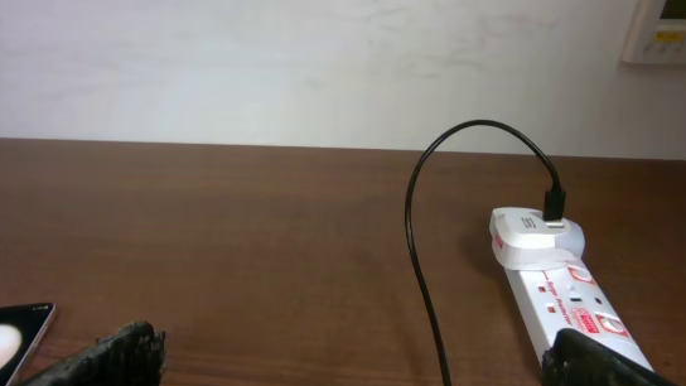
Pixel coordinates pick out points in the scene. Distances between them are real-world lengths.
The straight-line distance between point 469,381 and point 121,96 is 0.60 meters.
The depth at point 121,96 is 0.61 meters.
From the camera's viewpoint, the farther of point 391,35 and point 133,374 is point 391,35.
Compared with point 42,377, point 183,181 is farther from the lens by 0.47 meters.
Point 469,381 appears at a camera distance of 0.27 meters.
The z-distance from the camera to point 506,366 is 0.28 meters.
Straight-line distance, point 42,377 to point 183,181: 0.49 meters.
